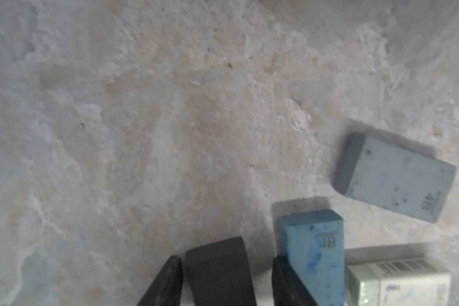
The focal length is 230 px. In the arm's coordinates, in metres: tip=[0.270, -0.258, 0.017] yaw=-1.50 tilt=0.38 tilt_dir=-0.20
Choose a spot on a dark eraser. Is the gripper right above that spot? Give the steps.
Dark eraser: pixel (221, 294)
Going straight down, the gripper lands at: (229, 264)
Gap right in the picture: about -0.004 m
Gap up in the picture: about -0.008 m
Picture right, in the arm's axes = (cos(yaw), sin(yaw)) = (cos(-1.50), sin(-1.50)) = (0.071, -0.997)
Picture up, in the arm's axes = (-sin(yaw), cos(yaw)) = (0.997, 0.071)
Move = gap right * picture right + gap up * picture up = -0.004 * (0.071, -0.997) + (-0.008) * (0.997, 0.071) = (-0.008, 0.003) m
Goal = tip + move = (0.270, -0.258) + (-0.008, 0.003) = (0.262, -0.255) m
Length of the move = sqrt((-0.008)^2 + 0.003^2) = 0.009 m
Lined up (within 0.02 m)? 0.009 < 0.02, so yes
